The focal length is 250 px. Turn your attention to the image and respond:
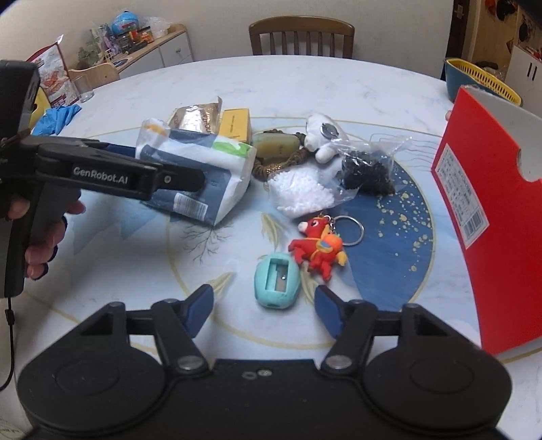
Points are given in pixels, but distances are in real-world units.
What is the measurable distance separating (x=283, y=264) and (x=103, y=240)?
7.25 inches

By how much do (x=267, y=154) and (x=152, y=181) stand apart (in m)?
0.125

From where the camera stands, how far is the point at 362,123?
294mm

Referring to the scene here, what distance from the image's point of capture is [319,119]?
0.243 metres

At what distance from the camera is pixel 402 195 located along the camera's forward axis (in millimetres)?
220

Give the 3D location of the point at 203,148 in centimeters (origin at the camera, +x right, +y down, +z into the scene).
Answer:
(-5.0, -6.7, 19.4)

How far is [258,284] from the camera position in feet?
0.536

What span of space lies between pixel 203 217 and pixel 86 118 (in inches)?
19.60

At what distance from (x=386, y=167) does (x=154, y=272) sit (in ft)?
0.727

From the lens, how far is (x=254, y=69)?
43.1 cm

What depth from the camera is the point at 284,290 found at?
6.39 inches

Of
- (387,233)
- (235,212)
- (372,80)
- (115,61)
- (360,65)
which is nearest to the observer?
(387,233)

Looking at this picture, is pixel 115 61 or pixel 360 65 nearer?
pixel 360 65

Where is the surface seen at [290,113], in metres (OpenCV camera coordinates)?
(0.035, -0.159, 0.315)

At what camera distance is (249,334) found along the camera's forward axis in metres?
0.162

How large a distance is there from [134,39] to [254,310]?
119.6cm

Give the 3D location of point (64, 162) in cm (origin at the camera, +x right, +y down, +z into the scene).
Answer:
(-11.4, -3.9, 10.6)

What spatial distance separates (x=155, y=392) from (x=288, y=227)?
0.177 m

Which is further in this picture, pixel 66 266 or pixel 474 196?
pixel 66 266

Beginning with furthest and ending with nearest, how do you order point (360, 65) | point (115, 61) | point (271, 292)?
point (115, 61) > point (360, 65) > point (271, 292)

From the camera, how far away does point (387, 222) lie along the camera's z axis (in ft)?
0.670

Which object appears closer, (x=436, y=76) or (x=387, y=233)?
(x=387, y=233)

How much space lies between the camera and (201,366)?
0.179ft
